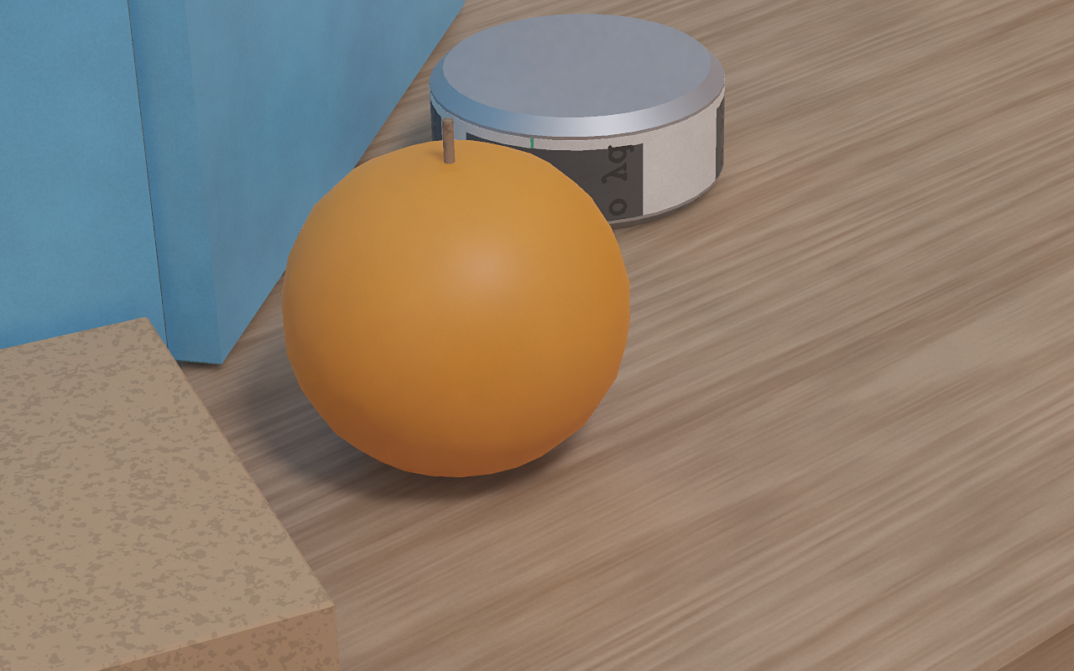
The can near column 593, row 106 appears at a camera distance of 64.9 cm.
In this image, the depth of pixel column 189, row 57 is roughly 55.4 cm.
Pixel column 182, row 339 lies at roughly 59.3 cm from the camera.
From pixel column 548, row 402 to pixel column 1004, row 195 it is 21.1 cm.
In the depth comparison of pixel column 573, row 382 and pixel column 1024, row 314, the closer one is pixel column 573, row 382.
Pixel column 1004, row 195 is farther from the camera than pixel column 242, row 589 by 19.9 cm.
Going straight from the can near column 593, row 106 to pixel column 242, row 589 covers 22.1 cm.
